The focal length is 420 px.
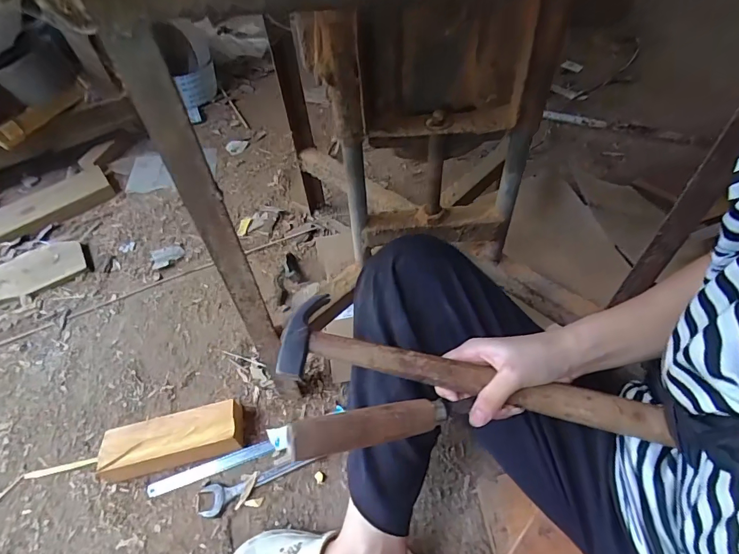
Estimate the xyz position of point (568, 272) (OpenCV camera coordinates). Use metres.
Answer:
(0.374, -0.009, 0.787)

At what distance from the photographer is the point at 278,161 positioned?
1.21 m

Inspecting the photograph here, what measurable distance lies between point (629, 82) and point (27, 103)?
1.74m

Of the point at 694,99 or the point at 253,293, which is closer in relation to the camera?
the point at 253,293

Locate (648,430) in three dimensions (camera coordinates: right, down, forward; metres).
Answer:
(0.244, 0.134, 0.366)

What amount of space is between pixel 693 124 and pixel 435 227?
1.02 m

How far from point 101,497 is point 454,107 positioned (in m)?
0.77

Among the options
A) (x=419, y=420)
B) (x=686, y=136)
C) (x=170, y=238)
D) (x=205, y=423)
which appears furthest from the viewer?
(x=686, y=136)

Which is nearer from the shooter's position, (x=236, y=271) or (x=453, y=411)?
(x=453, y=411)

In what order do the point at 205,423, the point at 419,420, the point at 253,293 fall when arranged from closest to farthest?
1. the point at 419,420
2. the point at 253,293
3. the point at 205,423

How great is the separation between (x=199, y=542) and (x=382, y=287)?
469mm

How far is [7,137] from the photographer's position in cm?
105.7

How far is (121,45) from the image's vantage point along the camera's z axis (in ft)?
0.90

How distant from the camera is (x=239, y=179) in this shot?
117.6cm

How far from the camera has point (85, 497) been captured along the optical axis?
65.7cm

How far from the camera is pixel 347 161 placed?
525 mm

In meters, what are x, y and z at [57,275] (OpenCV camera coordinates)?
(-0.714, -0.004, 0.957)

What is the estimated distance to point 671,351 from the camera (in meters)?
0.29

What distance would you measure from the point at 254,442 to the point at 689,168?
119.9 centimetres

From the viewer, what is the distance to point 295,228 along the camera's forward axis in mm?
1010

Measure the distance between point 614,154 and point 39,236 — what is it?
59.64 inches

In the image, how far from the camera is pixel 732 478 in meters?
0.23

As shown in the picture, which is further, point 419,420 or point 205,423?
point 205,423
